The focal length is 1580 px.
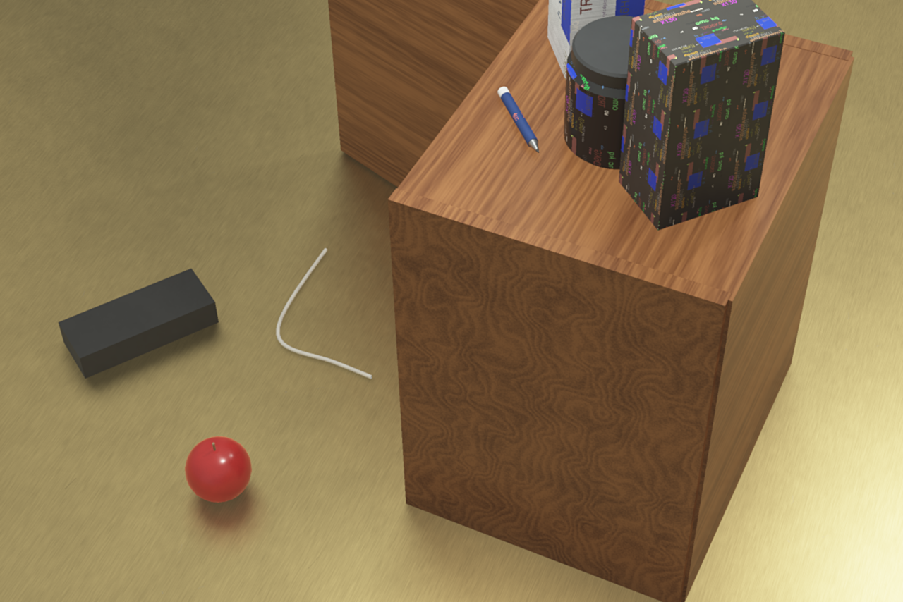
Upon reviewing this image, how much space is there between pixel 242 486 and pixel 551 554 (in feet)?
1.011

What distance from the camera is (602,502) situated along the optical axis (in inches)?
55.95

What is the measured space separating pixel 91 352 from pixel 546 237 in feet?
2.077

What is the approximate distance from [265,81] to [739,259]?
975mm

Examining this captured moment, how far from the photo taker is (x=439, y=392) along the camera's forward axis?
4.662 feet

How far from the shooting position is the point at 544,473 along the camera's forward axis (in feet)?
4.693

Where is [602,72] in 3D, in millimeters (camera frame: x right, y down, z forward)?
(118, -178, 1233)

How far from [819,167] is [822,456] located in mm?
338

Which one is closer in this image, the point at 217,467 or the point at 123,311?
the point at 217,467

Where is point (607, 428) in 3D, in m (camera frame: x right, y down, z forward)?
(0.132, 0.108, 1.348)

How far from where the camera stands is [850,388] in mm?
1664

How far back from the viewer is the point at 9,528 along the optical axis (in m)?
1.554

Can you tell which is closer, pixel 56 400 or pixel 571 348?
pixel 571 348

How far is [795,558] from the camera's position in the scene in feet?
4.968

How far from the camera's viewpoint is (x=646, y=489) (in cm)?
138.0

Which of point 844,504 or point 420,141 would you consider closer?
point 844,504

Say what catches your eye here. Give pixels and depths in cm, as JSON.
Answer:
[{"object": "box", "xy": [698, 107], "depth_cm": 117.2}]

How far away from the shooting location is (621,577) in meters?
1.486
